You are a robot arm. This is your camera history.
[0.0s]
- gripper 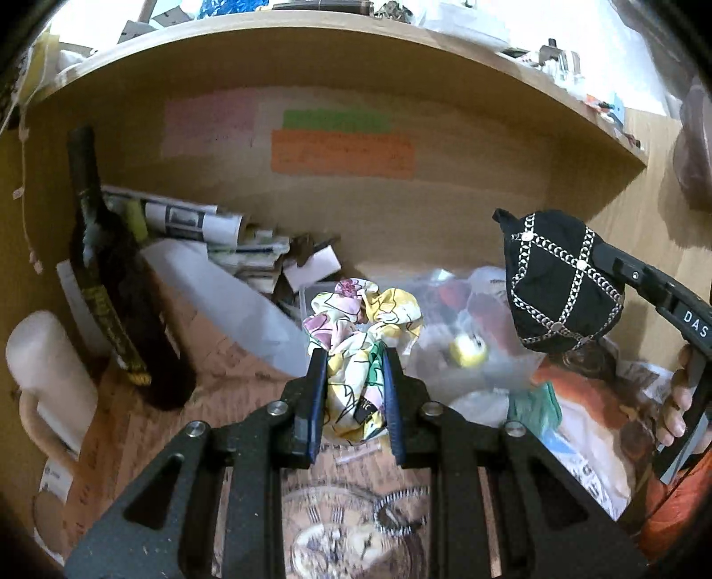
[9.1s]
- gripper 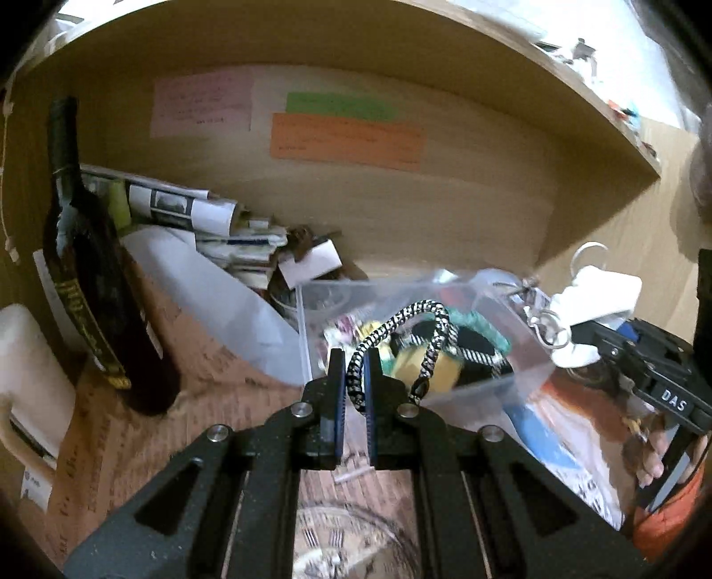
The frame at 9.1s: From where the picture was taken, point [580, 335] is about 133 millimetres away.
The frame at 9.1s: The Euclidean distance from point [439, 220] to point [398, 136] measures 149 millimetres.
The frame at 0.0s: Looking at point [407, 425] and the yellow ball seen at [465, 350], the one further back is the yellow ball seen at [465, 350].
